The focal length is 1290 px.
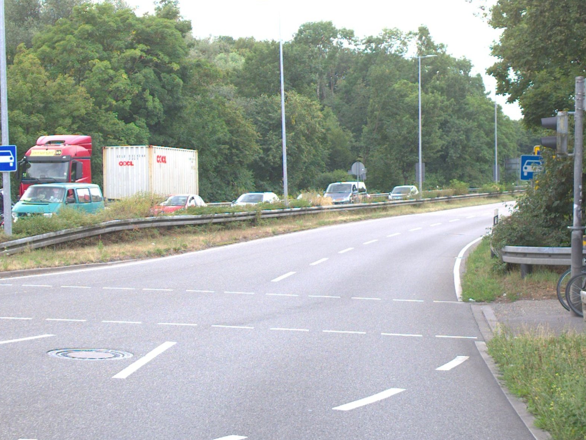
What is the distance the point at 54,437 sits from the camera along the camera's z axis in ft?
27.8

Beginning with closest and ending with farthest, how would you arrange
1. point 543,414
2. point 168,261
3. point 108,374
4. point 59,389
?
point 543,414, point 59,389, point 108,374, point 168,261

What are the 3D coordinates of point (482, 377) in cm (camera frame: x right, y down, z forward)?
(178, 147, 1220)

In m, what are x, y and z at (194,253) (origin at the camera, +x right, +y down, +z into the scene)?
(-2.51, 0.86, 32.86)

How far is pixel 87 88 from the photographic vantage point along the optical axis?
76791 millimetres

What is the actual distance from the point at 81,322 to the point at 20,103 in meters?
61.2

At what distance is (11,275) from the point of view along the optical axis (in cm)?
2371

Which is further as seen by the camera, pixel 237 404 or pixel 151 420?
pixel 237 404

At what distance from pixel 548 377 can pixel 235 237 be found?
2970 centimetres

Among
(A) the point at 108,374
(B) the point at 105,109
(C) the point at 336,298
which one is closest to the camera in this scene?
(A) the point at 108,374

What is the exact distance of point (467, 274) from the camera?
2895 cm

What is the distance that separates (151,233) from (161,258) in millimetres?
7652

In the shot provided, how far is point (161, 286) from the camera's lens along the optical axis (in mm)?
22250

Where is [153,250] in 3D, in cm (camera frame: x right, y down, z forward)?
(-352, 77, 3256)

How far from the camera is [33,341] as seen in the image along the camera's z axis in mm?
13800

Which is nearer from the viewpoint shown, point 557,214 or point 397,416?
point 397,416

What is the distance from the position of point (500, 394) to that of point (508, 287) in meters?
11.6

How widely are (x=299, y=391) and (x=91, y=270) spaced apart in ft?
50.9

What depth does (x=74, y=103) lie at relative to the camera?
77.8 metres

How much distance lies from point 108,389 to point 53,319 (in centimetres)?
591

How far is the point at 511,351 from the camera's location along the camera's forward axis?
1280 cm

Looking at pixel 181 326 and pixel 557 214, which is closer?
pixel 181 326

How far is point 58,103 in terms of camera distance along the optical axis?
7663 centimetres
